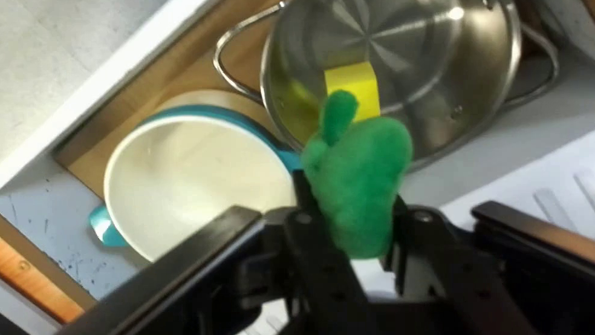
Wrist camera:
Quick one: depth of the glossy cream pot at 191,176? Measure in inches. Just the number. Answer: 13.4
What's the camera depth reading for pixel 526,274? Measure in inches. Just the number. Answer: 4.5
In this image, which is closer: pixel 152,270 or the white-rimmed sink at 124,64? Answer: pixel 152,270
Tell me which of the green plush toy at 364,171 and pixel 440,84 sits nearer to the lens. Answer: green plush toy at 364,171
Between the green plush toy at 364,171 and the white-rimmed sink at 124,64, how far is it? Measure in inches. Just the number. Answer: 6.1
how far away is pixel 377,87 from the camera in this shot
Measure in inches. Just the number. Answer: 10.5
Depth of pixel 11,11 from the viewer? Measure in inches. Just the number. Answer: 31.3
